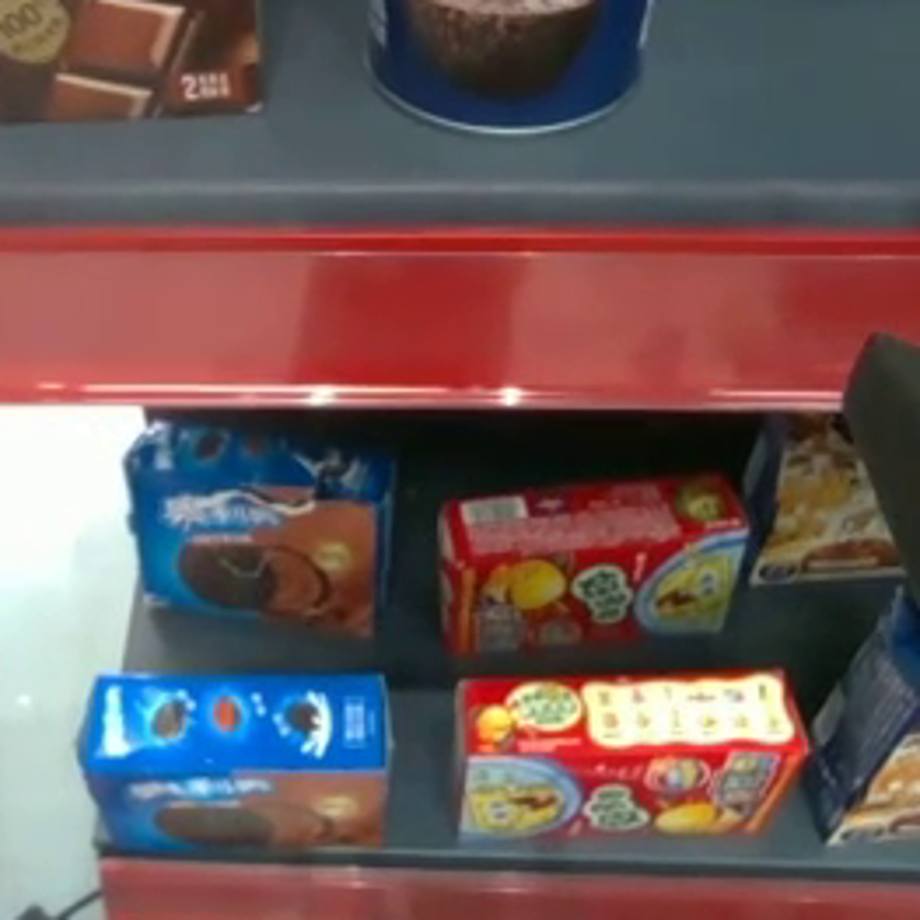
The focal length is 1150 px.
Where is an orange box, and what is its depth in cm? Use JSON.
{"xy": [666, 753], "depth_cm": 46.7}
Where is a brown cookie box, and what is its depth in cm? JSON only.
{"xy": [19, 29], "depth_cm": 23.5}
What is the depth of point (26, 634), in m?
1.122
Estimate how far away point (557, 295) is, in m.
0.234
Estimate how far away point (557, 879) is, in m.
0.508
